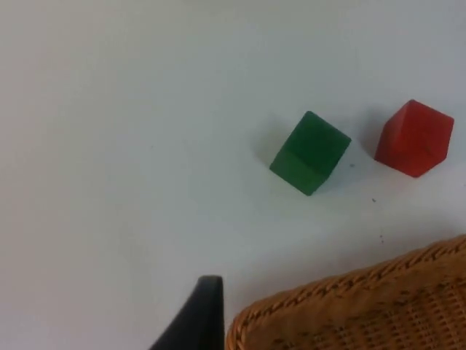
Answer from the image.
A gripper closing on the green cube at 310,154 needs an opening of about 5 cm.
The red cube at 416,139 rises 5 cm from the table.
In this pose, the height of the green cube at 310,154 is 5 cm.
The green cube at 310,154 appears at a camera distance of 39 cm.
